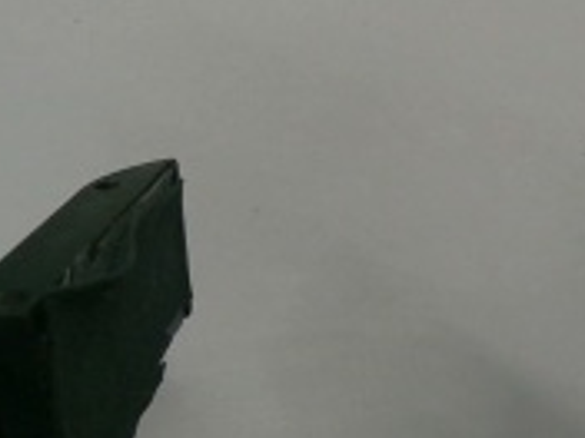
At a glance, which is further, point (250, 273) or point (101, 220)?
point (250, 273)

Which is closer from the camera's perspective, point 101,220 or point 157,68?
point 101,220

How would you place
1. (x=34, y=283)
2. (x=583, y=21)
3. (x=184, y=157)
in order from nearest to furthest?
(x=34, y=283)
(x=184, y=157)
(x=583, y=21)

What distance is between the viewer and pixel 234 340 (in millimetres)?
130

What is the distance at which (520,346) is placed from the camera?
131mm

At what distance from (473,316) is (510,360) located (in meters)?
0.010

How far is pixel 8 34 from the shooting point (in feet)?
0.528

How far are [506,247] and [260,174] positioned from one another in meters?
0.051

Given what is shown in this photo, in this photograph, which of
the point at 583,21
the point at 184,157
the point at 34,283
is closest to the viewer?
the point at 34,283

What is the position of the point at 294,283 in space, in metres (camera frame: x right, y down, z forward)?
(0.001, 0.012, 0.136)

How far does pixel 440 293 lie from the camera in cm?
13.6

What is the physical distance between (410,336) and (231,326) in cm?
3.2

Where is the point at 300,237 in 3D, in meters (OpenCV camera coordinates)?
(0.002, 0.003, 0.140)

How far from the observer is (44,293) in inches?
2.71

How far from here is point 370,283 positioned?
0.447ft

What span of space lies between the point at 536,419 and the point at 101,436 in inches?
3.08

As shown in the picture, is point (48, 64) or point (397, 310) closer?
point (397, 310)

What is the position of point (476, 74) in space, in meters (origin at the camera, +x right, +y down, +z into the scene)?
(0.043, -0.034, 0.163)

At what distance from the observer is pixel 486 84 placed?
16.1 cm

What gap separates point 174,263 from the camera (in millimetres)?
96

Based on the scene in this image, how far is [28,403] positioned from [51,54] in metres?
0.106

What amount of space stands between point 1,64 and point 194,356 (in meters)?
0.076

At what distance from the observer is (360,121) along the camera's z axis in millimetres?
154
